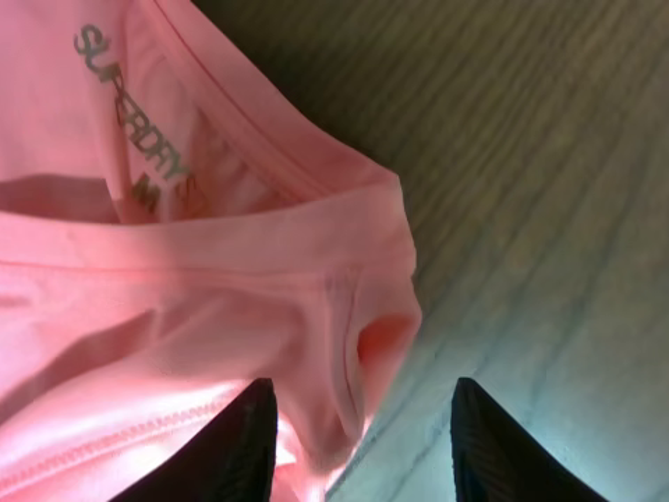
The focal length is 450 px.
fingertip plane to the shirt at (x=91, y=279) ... 1.5 in.
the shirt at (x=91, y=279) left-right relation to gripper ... Left.
